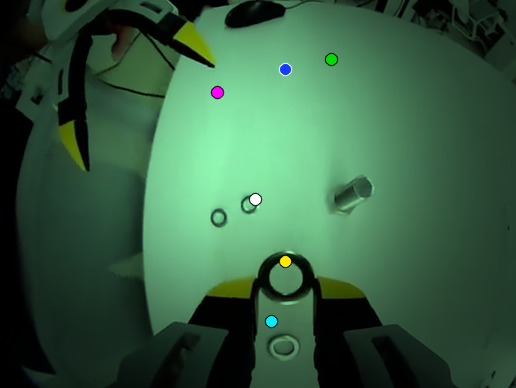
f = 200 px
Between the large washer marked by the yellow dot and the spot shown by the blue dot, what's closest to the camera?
large washer marked by the yellow dot
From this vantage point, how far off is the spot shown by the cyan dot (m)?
0.179
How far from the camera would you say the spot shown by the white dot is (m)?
0.205
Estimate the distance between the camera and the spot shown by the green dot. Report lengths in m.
0.230
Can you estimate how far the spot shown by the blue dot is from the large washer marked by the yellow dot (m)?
0.235
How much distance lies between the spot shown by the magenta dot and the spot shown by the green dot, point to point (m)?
0.165
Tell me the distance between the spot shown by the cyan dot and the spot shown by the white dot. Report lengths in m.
0.128
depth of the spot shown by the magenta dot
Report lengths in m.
0.238
